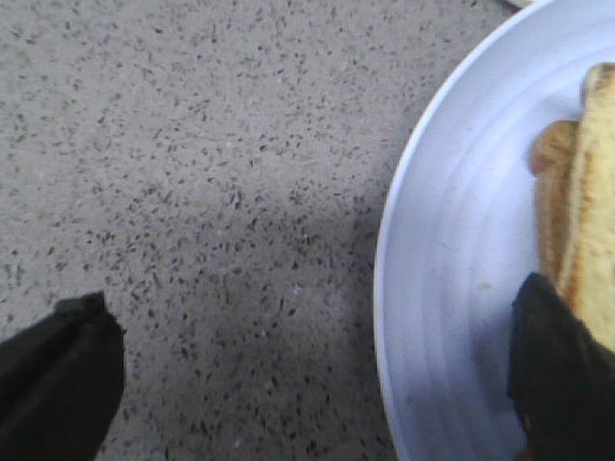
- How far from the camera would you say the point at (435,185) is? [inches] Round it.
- About 7 in.
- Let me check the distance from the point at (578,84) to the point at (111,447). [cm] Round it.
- About 19 cm.
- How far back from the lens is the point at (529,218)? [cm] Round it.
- About 19 cm.
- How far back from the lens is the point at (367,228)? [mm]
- About 191 mm.
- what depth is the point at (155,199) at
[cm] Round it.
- About 20 cm.
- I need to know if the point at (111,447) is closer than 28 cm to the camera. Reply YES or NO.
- YES.
